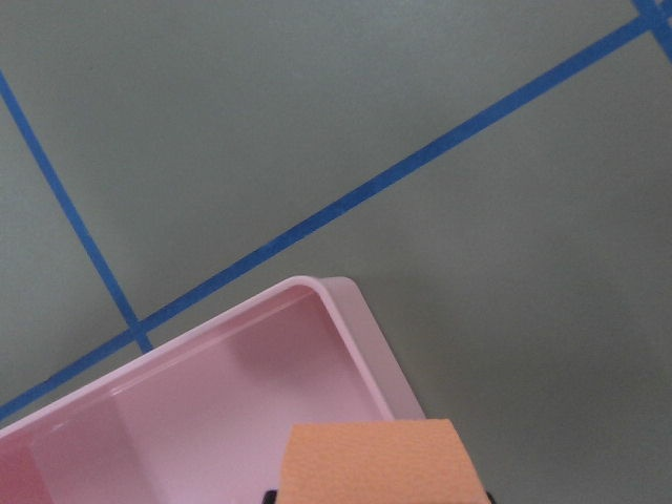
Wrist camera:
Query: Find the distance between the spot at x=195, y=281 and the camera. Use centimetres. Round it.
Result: Estimated at 35 cm.
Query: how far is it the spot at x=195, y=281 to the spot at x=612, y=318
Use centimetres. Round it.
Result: Best guess: 28 cm.
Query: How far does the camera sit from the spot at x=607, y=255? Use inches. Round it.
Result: It's about 11 in away.
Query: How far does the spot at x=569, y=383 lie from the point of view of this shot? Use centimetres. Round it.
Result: About 30 cm from the camera.
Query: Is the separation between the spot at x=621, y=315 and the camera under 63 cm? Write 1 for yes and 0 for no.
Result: 1
